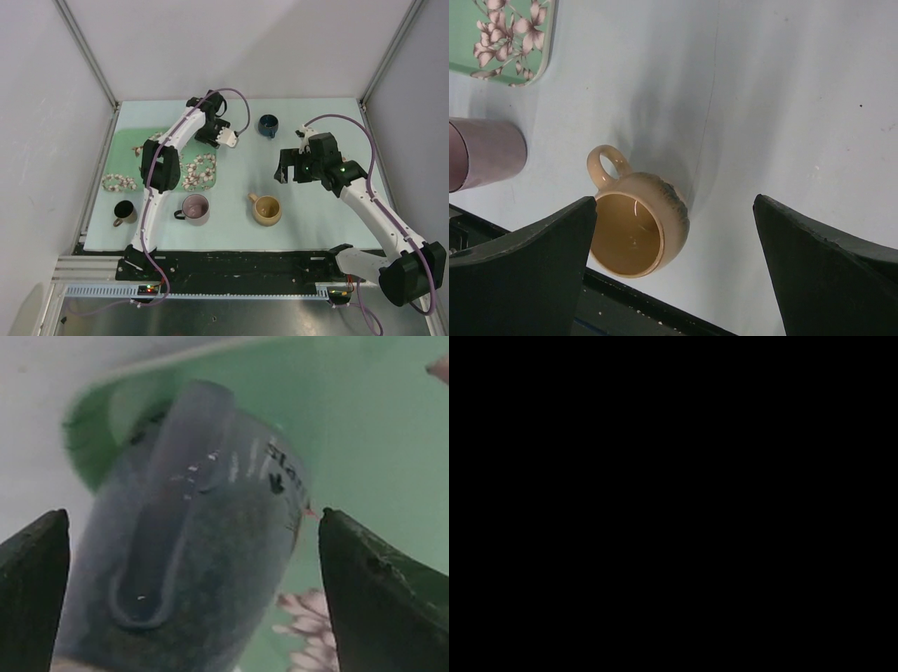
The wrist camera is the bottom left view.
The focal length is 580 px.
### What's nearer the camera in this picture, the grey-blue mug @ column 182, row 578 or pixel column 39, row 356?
The grey-blue mug @ column 182, row 578.

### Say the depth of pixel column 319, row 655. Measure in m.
0.304 metres.

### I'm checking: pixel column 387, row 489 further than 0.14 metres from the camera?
Yes.

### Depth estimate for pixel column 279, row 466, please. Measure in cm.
18.5 centimetres.

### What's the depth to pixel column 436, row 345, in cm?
14.8 centimetres.

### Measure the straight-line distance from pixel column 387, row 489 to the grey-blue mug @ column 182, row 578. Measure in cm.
8.2 centimetres.

